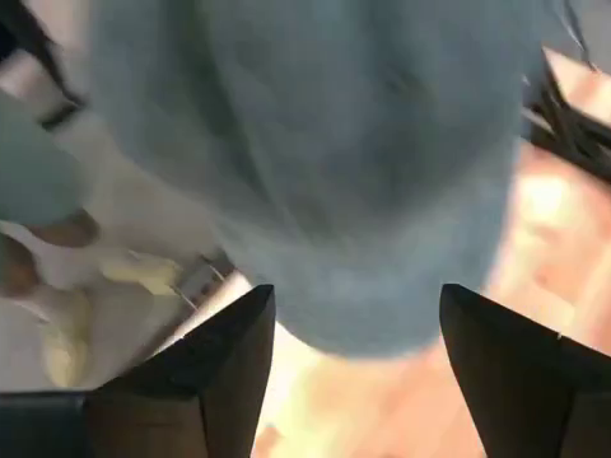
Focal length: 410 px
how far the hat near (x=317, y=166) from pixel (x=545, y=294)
approx. 44.5 cm
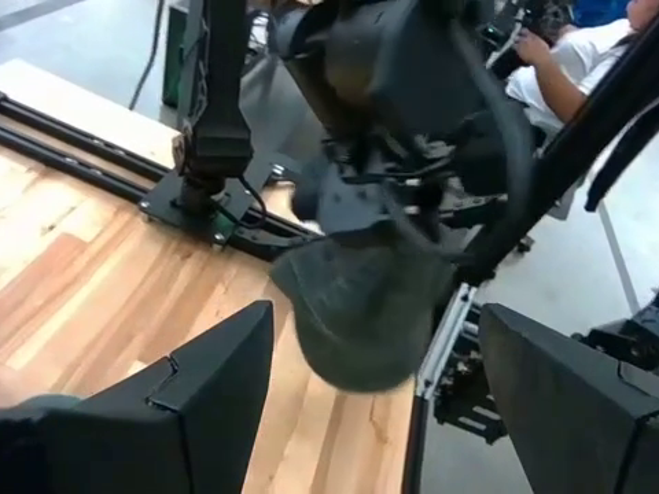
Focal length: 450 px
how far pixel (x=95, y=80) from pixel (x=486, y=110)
approx. 237.4 cm
